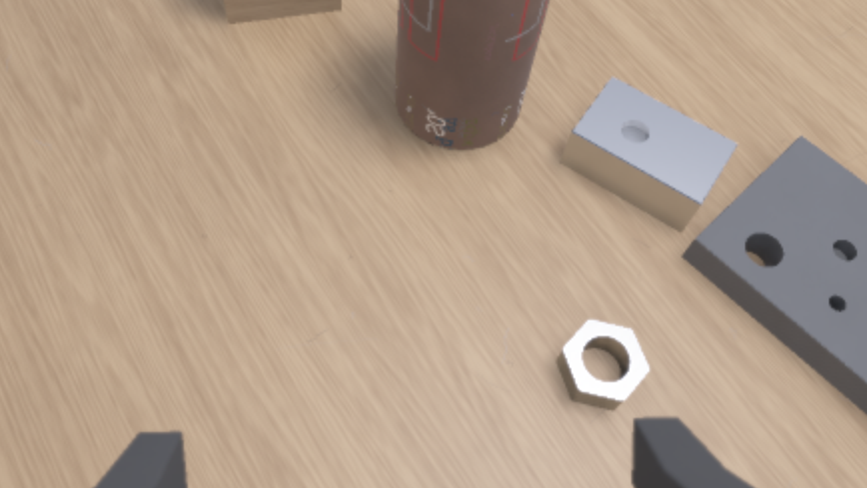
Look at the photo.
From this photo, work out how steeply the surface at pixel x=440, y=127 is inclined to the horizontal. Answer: 90°
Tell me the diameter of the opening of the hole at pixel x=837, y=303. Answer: 0.8 centimeters
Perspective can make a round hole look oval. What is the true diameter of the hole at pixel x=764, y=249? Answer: 1.7 centimeters
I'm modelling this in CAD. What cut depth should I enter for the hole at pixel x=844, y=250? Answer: 0.9 centimeters
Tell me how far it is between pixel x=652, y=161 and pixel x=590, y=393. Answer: 11.4 centimeters
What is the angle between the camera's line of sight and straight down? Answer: 26°
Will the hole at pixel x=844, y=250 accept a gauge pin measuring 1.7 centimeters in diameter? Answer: No
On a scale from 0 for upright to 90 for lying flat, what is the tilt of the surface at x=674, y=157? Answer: 90°
